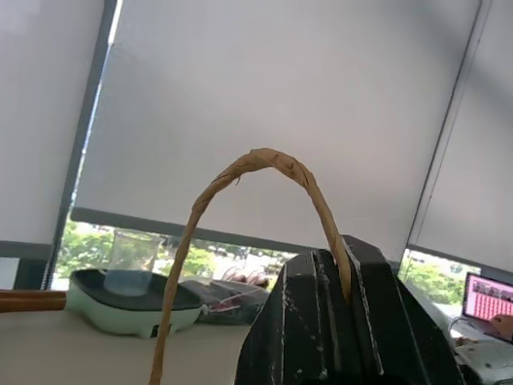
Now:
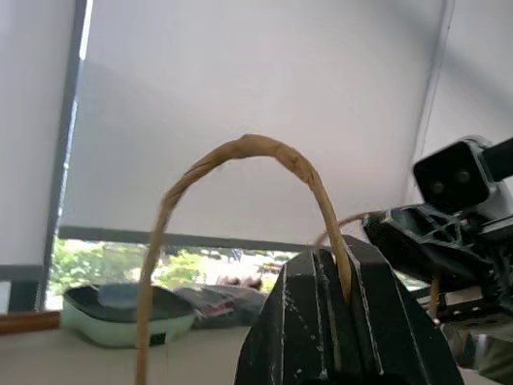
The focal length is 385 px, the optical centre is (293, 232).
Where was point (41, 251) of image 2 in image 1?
[52, 231]
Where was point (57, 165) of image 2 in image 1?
[75, 150]
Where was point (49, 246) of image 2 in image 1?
[60, 227]
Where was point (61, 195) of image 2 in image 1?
[76, 181]
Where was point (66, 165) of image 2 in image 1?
[84, 151]
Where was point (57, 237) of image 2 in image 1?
[69, 220]
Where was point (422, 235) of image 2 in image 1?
moved
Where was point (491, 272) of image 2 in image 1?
moved
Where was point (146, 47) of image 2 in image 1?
[174, 36]
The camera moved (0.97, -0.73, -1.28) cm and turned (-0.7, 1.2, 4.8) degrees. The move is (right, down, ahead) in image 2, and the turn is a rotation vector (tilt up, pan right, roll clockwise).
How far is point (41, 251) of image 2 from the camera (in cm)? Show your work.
Same point in image 1: (52, 231)
Lens distortion: small
With the camera's turn undone = (52, 231) rotated by (0.7, -1.2, -4.8) degrees = (41, 247)
Parallax in y = 247 - 251 = -4 px, too small to triangulate
Depth ≈ 73.2 cm
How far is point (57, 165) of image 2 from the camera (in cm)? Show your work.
Same point in image 1: (75, 150)
Lens distortion: small
With the camera's turn undone = (75, 150) rotated by (0.7, -1.2, -4.8) degrees = (57, 163)
Parallax in y = 163 - 165 = -2 px, too small to triangulate
Depth ≈ 72.6 cm
